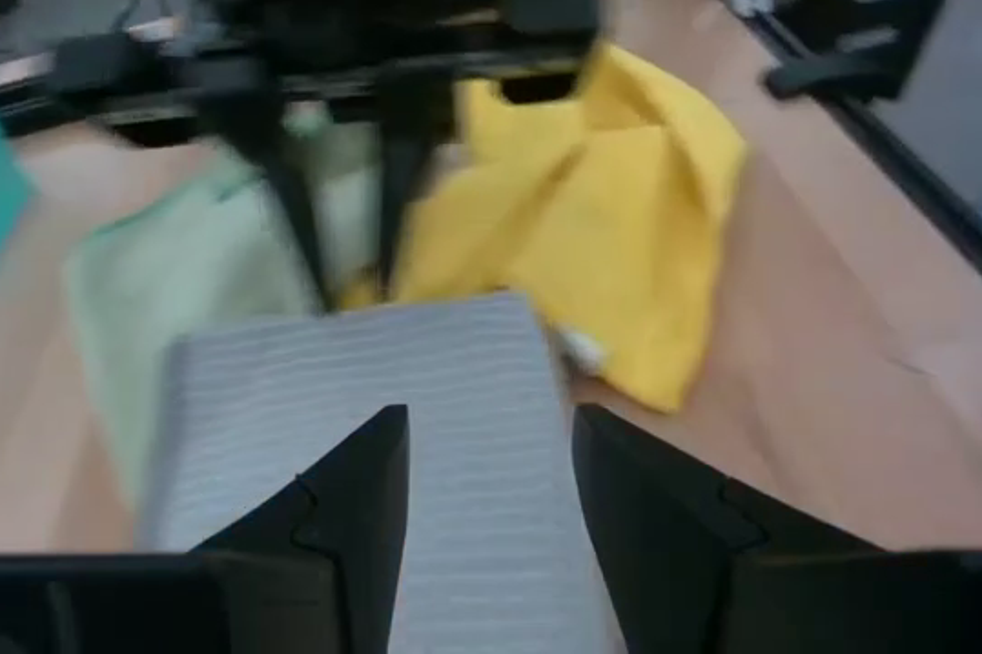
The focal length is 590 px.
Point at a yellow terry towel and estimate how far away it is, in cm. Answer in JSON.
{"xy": [578, 217], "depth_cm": 26.5}
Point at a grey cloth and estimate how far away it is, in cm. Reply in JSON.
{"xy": [279, 381], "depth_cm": 24.1}
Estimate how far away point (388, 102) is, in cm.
19.0
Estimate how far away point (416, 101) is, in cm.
19.3
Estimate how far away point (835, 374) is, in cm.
22.8
